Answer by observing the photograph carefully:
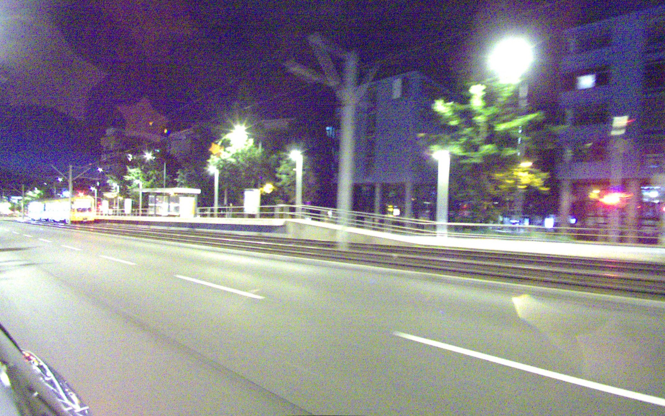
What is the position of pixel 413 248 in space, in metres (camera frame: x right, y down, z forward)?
(3.51, 1.65, 14.08)

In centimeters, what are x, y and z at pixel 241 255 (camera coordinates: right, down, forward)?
(-287, 158, 1150)

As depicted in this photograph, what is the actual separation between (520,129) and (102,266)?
2398 cm

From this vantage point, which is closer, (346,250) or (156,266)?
(156,266)

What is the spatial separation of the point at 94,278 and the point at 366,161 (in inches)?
1729

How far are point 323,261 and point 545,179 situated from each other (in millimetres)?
19180

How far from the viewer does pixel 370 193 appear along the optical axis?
57356 mm

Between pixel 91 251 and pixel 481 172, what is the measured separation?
25.2 metres

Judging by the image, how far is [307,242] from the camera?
1820 cm

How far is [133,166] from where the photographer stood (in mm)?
69587

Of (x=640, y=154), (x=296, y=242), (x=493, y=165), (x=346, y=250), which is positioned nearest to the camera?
(x=346, y=250)

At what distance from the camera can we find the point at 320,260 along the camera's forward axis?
34.6 feet

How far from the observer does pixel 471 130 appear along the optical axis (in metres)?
24.8

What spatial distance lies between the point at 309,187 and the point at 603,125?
28.5 metres

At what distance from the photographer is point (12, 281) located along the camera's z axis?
7.87m

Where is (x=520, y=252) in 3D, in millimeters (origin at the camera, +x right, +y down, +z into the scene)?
(7095, 1642, 12729)

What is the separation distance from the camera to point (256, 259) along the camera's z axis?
10.7 metres

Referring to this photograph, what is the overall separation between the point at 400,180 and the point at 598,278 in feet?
129

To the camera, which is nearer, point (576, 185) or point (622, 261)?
point (622, 261)

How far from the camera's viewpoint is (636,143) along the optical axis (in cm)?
2965

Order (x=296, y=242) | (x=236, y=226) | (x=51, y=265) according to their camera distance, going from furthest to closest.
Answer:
1. (x=236, y=226)
2. (x=296, y=242)
3. (x=51, y=265)

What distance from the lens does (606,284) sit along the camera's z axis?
701cm

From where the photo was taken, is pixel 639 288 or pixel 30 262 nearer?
pixel 639 288
